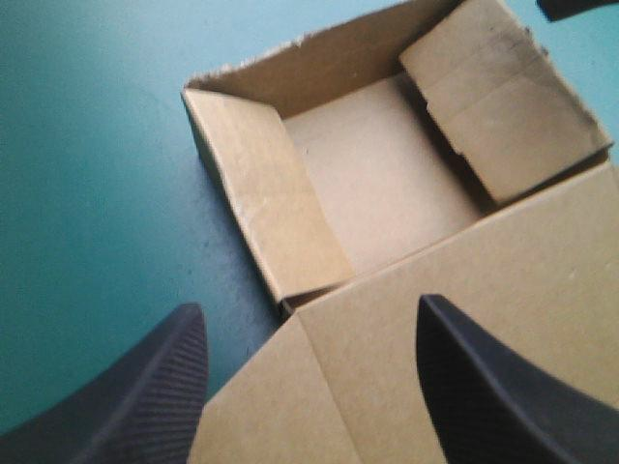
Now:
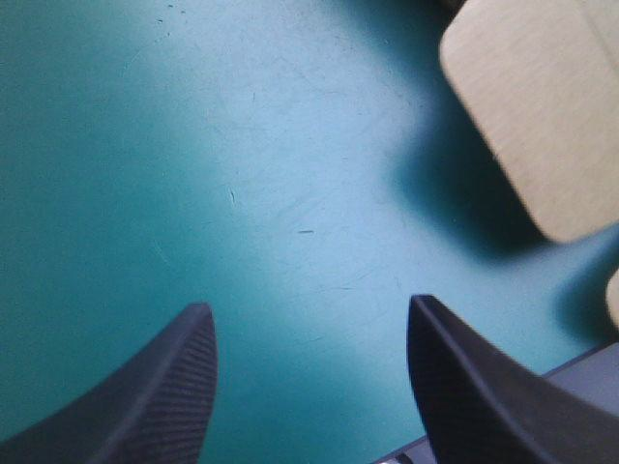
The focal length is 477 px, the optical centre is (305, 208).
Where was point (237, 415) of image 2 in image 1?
out of view
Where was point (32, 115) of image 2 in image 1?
[57, 380]
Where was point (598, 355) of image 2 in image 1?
out of view
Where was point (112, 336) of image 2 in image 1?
out of view
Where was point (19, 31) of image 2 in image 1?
[47, 299]
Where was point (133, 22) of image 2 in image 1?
[145, 290]
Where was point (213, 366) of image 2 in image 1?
on the gripper
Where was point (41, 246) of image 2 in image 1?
out of view
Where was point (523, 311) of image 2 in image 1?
out of view
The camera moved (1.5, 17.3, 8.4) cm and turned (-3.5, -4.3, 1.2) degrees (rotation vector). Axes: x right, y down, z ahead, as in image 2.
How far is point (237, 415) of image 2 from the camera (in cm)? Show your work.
Same point in image 1: out of view, so can't triangulate
Depth ≈ 25.5 cm
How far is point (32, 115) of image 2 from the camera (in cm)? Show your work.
Same point in image 1: (57, 380)
Lens distortion: small
With the camera's turn undone = (57, 380) rotated by (3.5, 4.3, -1.2) degrees = (108, 347)
Disparity in y = 347 - 115 = 232 px
Pixels from centre = 347 - 208 = 139 px
Depth = (focal length * move down - pixels from centre * move ahead) / disparity = (477 * 17.3 - 139 * 8.4) / 232 = (8252.1 - 1167.6) / 232 = 7084.5 / 232 = 30.5 cm
